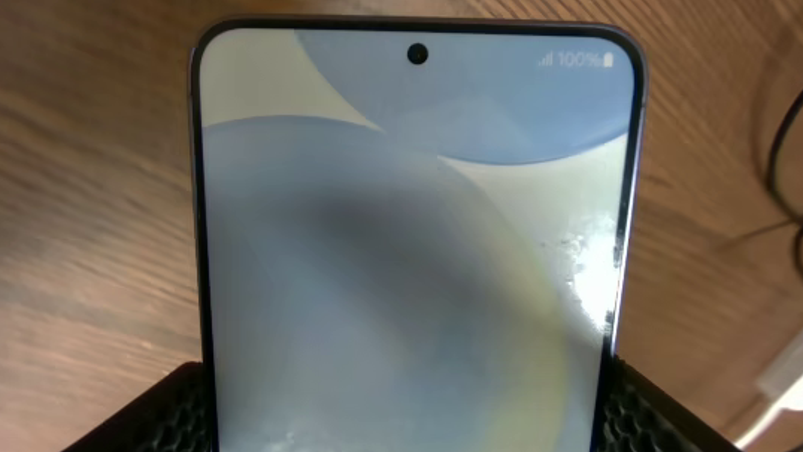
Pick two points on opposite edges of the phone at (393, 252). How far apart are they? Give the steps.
Real size ≈ 7.5 cm
Edges: (199, 252), (624, 252)
Size in pixels = 624 − 199 = 425 px
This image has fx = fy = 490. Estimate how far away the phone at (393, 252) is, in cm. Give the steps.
Distance = focal length × real size / size in pixels = 490 × 7.5 / 425 = 8.6 cm
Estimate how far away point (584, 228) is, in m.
0.08
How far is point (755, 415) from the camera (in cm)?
44.1
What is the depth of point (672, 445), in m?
0.07
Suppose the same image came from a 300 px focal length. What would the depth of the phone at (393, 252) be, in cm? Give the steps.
Distance = focal length × real size / size in pixels = 300 × 7.5 / 425 = 5.3 cm
